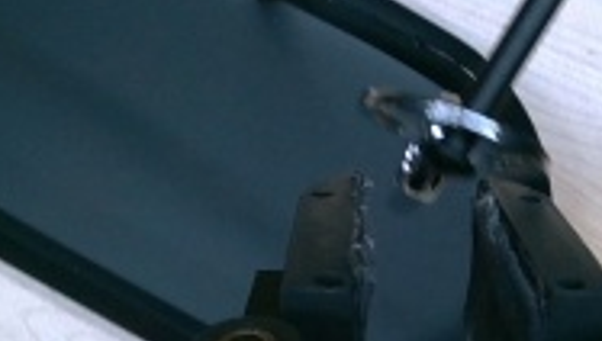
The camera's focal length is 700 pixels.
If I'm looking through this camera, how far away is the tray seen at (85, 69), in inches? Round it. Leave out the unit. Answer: 12
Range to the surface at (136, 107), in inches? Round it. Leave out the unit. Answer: 12
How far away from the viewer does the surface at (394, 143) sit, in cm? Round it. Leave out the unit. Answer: 29
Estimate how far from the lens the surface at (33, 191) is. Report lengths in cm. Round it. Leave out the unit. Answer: 30
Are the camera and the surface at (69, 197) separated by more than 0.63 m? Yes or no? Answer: no
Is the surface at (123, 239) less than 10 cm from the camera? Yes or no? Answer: no
